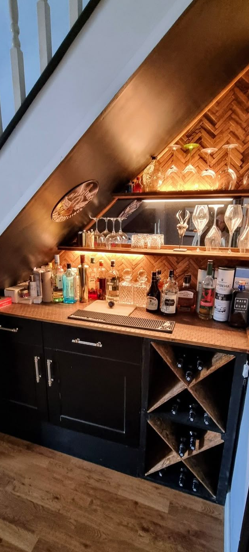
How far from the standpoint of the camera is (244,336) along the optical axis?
1.36 metres

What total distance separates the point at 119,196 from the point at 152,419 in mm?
1287

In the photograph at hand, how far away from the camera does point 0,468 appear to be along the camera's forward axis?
163cm

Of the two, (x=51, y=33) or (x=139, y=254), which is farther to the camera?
(x=139, y=254)

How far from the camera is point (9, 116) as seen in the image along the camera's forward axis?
4.02 ft

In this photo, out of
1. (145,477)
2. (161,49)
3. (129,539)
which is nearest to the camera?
(161,49)

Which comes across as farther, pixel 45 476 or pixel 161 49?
pixel 45 476

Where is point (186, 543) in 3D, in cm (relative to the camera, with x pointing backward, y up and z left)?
(-126, -126, -29)

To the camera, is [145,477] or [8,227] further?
[145,477]

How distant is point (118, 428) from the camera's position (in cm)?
157

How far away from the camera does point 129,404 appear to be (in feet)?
4.94

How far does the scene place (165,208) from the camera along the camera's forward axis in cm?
176

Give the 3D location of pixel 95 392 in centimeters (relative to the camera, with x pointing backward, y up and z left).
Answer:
(-157, -67, 17)

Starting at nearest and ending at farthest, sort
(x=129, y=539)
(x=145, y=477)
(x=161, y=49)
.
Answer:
1. (x=161, y=49)
2. (x=129, y=539)
3. (x=145, y=477)

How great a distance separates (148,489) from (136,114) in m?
1.93

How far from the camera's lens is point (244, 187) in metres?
1.47

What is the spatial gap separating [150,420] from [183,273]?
89 cm

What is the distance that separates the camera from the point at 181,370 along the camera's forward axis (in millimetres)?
1424

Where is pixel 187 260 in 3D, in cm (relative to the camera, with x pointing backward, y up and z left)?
(-175, 10, -39)

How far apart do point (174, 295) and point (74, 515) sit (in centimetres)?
126

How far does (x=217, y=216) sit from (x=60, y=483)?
178cm

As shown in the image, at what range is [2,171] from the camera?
1147 mm

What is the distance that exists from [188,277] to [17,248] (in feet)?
3.23
